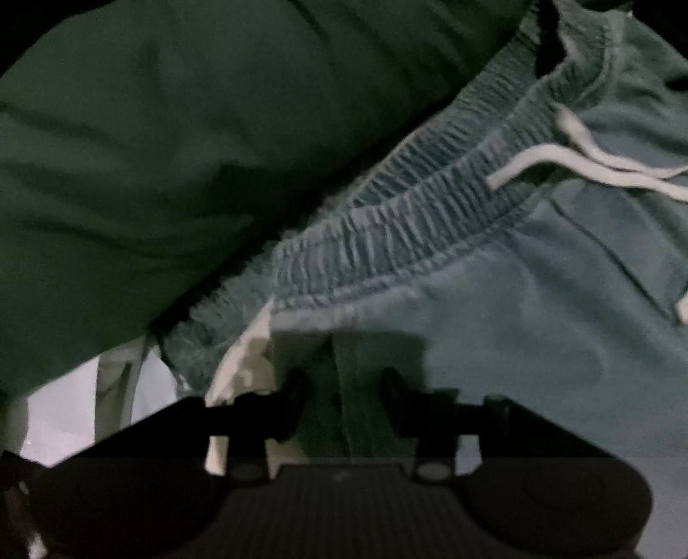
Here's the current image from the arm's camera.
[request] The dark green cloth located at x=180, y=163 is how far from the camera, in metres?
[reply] 0.109 m
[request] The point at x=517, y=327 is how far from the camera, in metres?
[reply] 0.132 m
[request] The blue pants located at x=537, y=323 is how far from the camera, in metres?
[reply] 0.131 m
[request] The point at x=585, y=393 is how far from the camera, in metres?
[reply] 0.119 m
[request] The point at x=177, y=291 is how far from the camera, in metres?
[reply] 0.180 m
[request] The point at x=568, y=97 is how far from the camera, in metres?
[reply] 0.116 m
